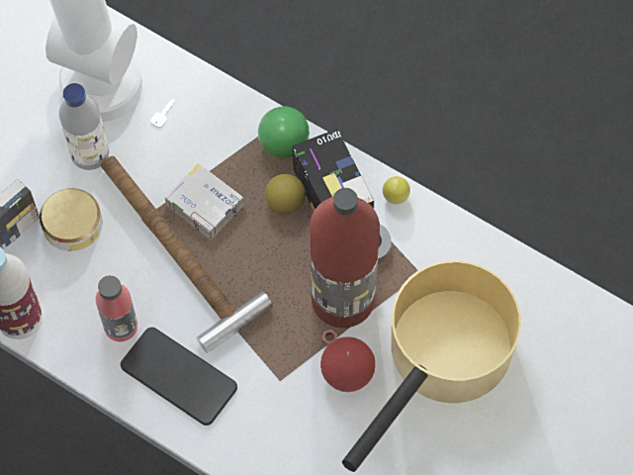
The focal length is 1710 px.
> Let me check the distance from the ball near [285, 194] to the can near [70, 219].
approximately 0.30 meters
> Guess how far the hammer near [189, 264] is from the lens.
approximately 2.35 meters
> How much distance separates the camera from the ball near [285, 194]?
approximately 2.36 meters
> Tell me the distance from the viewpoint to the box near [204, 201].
approximately 2.38 meters
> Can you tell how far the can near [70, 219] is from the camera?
approximately 2.37 meters
